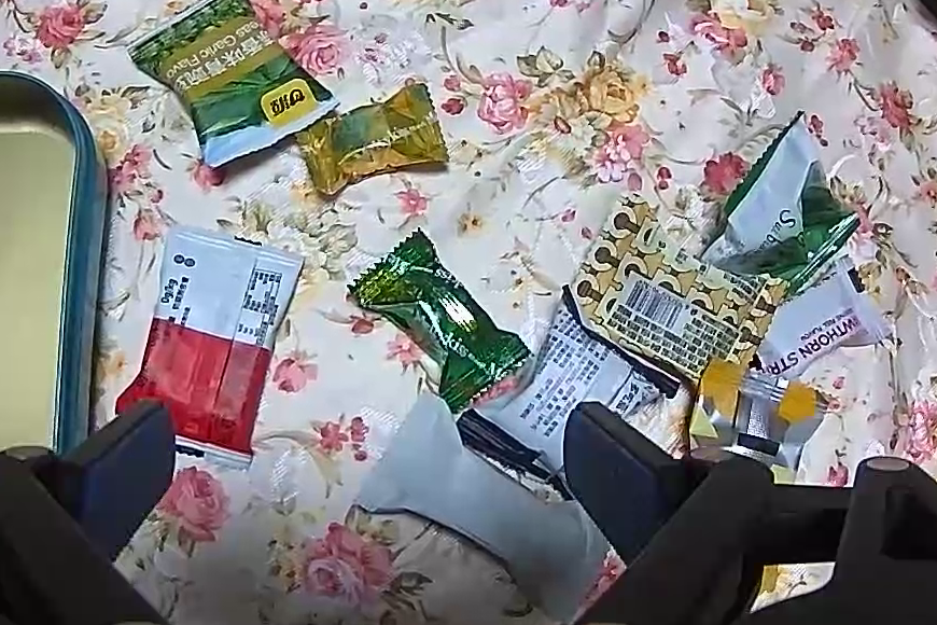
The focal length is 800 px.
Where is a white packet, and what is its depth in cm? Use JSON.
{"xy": [465, 501], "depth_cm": 24.2}
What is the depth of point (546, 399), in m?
0.241
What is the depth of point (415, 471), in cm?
24.7
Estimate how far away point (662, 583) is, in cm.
6.5
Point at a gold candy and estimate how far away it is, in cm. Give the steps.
Location: (375, 142)
Edge pixels: (307, 170), (437, 121)
Span in pixels = √((437 − 307)² + (170 − 121)²) = 139 px
Real span ≈ 5.0 cm
Distance = focal length × real span / span in pixels = 800 × 5.0 / 139 = 28.8 cm
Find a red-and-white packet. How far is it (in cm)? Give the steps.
Location: (218, 341)
Edge pixels: (152, 323), (270, 357)
Span in pixels = √((270 − 152)² + (357 − 323)²) = 123 px
Real span ≈ 4.0 cm
Distance = focal length × real span / span in pixels = 800 × 4.0 / 123 = 26.0 cm
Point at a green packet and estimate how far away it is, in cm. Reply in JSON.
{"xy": [240, 81], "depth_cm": 28.5}
